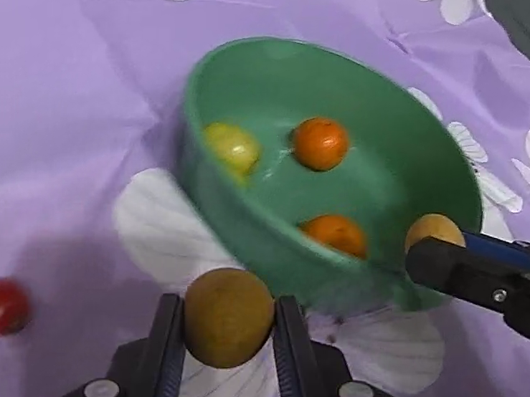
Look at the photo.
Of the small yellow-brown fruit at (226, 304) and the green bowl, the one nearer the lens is the small yellow-brown fruit.
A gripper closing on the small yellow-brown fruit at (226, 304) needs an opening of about 2.3cm.
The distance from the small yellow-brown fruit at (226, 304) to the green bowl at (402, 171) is 27.7cm.
